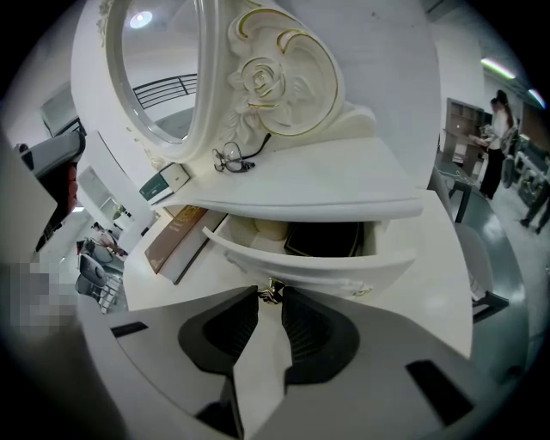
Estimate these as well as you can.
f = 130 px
**Is the raised shelf at [344, 193] nearer than 100 millimeters to the camera or not?
a: No b: Yes**
b

**Is the point at [176, 116] nearer than 100 millimeters to the camera or not?
a: No b: Yes**
a

**Is the point at [375, 150] nearer than 220 millimeters to the camera or not?
a: No b: Yes**
b

